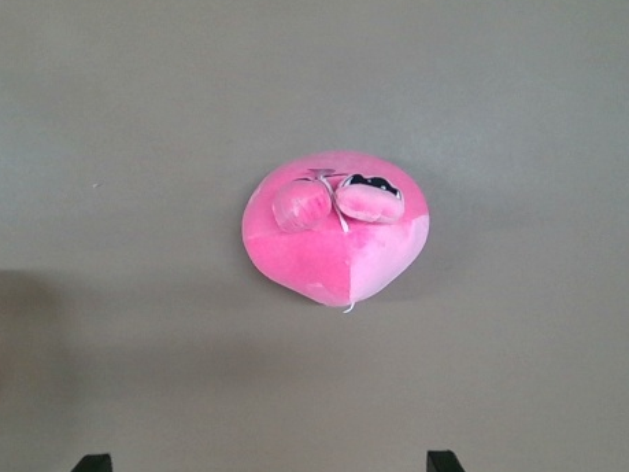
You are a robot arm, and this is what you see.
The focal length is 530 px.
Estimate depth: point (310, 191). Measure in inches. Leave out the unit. 16.6
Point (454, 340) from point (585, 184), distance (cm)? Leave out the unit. 23.0
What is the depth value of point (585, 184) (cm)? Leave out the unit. 60.4
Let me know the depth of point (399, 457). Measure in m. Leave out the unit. 0.626
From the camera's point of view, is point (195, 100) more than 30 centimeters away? yes
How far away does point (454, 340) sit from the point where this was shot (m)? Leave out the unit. 0.617
